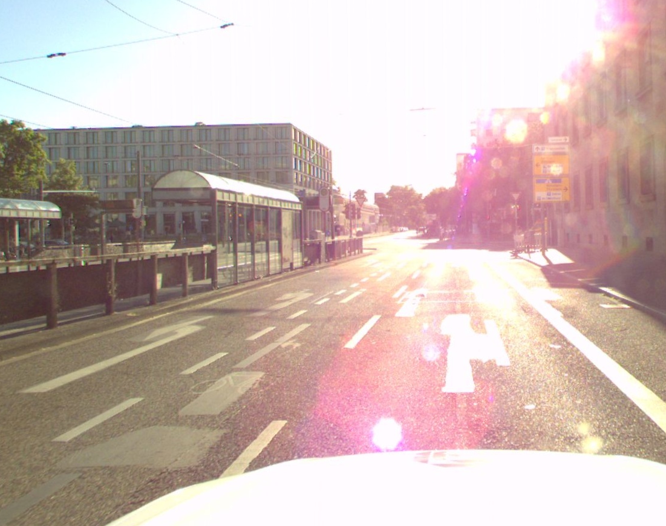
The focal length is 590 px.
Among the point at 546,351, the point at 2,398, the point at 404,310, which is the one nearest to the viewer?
the point at 2,398

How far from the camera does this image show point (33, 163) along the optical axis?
8242 centimetres

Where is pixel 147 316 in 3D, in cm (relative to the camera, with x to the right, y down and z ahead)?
(-312, 91, 1139)

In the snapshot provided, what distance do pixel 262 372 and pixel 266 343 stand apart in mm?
1624

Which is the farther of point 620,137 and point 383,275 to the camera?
point 620,137

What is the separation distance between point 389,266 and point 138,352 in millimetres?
16967

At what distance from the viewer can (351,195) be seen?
43.8m

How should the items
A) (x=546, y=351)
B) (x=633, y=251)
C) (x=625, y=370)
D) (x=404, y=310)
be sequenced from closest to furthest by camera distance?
(x=625, y=370) < (x=546, y=351) < (x=404, y=310) < (x=633, y=251)

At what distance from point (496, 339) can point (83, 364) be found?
16.6 ft

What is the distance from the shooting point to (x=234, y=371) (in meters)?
6.83

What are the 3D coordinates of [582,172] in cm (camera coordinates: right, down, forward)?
(1471, -524, 3216)

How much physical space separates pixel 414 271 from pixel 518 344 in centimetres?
1408

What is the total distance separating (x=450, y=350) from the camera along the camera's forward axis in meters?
7.10

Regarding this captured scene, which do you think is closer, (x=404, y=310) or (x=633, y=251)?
(x=404, y=310)

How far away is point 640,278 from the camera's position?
14.1 meters

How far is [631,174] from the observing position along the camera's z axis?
22678mm

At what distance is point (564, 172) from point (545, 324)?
2346cm

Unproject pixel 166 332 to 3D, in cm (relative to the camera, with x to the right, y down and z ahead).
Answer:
(-239, 101, 967)

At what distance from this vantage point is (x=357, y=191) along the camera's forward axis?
143 feet

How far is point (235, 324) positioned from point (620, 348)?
6.02 meters

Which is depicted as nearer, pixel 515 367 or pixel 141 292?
pixel 515 367

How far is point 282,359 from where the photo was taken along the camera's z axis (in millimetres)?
7362

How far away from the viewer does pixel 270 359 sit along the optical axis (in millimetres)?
7404
